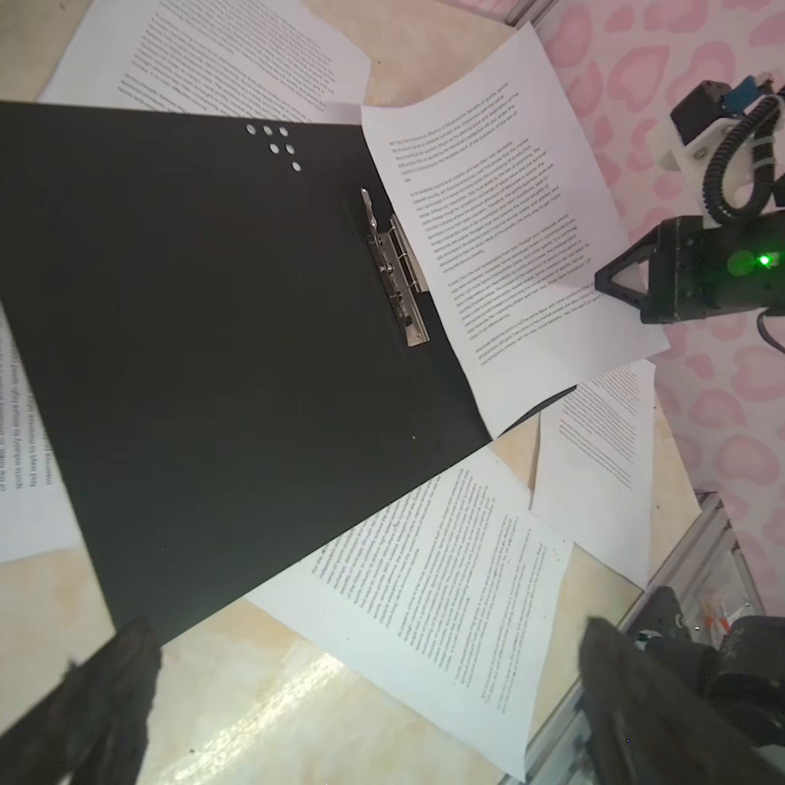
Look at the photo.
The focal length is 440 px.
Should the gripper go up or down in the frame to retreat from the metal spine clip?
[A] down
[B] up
A
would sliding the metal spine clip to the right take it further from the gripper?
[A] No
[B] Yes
B
